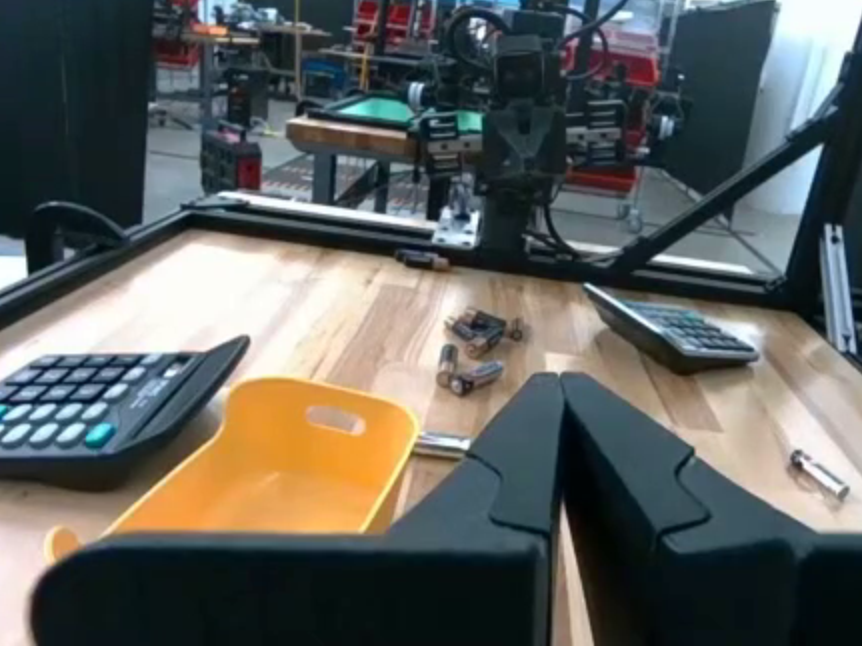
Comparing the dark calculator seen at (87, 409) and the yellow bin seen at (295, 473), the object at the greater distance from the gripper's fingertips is the dark calculator.
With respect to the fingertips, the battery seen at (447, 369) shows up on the left side of the frame.
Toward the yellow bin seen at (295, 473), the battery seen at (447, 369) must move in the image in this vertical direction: down.
